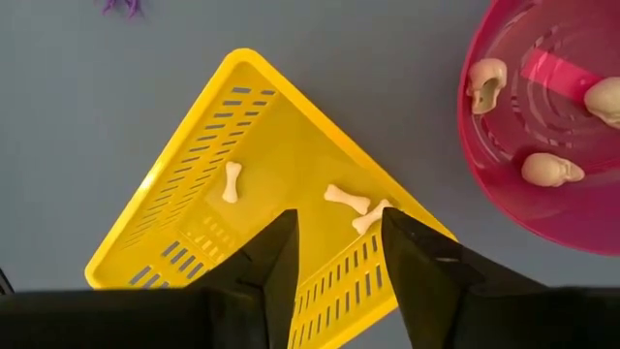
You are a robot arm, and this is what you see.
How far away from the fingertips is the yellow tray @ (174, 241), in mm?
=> Around 138 millimetres to the yellow tray @ (174, 241).
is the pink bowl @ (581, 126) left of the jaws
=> nope
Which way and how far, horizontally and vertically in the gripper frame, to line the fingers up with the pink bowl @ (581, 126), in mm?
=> Move 110 millimetres to the right and 26 millimetres up.
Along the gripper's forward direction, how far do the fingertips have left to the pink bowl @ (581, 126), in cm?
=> 4.3 centimetres in the pointing direction.
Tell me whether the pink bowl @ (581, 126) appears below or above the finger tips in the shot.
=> In the shot, the pink bowl @ (581, 126) is above the finger tips.
